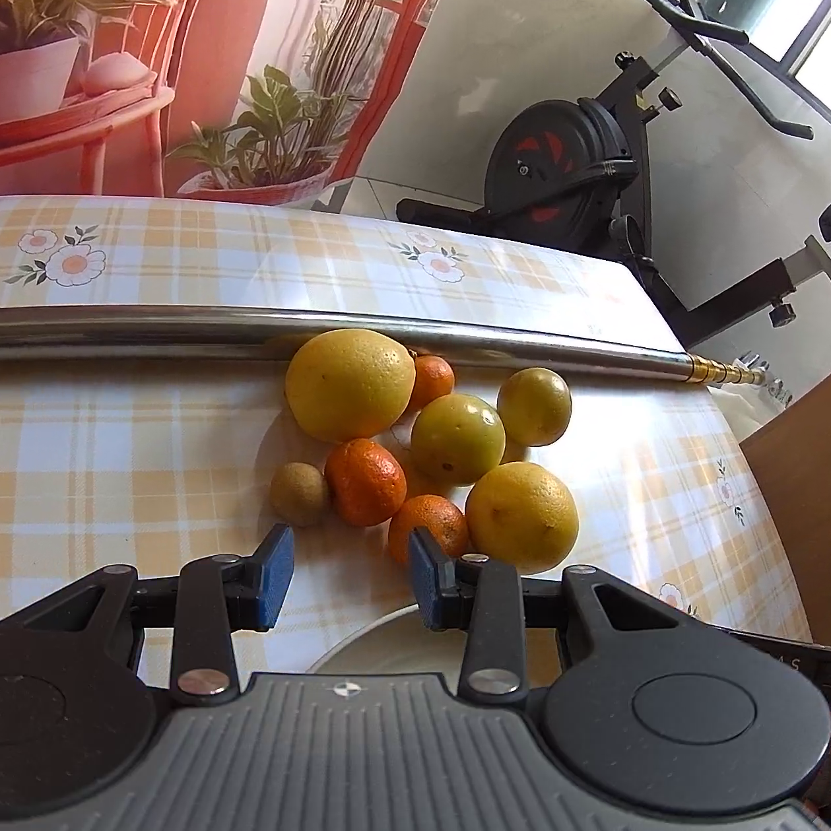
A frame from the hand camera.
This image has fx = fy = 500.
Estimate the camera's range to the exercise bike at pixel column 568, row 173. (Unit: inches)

Approximately 38.0 inches.

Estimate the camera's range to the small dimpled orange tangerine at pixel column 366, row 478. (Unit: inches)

Approximately 8.2 inches.

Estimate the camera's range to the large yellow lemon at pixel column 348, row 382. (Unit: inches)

Approximately 8.5 inches.

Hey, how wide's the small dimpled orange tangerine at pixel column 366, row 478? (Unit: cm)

Around 3.2 centimeters, I'd say.

